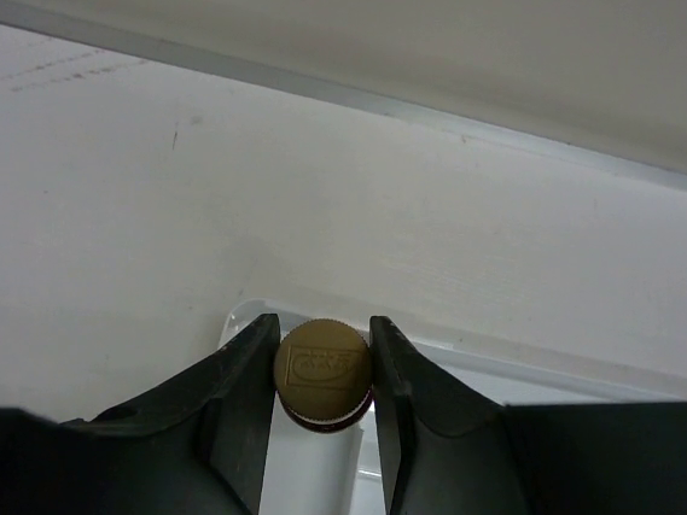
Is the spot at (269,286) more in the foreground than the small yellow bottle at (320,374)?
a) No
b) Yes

a

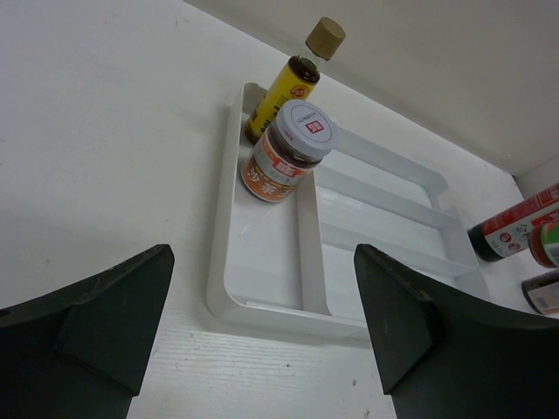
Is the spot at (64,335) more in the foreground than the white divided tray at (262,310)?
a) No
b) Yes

b

